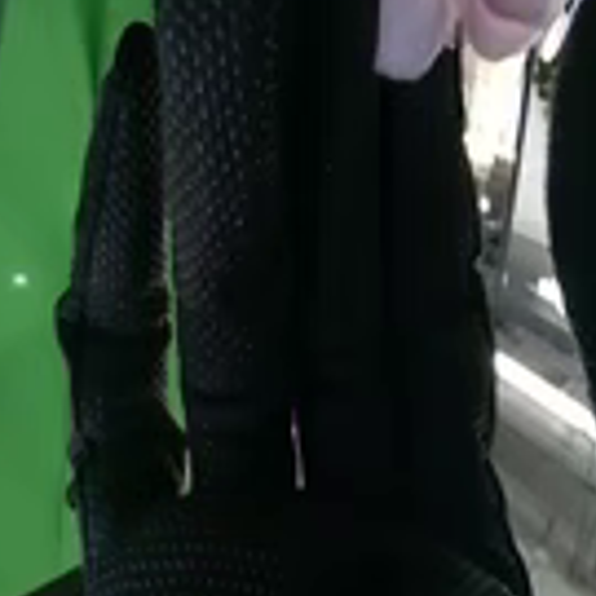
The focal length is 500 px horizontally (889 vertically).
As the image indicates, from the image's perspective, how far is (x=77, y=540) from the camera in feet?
4.626

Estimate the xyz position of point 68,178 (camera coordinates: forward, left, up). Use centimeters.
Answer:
(118.4, 55.5, 16.2)

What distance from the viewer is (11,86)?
3.481ft

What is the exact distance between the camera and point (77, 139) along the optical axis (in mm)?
1178

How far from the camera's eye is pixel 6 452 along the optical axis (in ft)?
4.028

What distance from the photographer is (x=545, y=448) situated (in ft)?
10.451

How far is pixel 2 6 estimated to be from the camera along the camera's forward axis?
0.678 meters

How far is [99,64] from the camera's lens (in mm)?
1183

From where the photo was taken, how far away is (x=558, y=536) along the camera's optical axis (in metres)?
3.018

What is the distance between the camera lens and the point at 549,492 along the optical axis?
3.114m
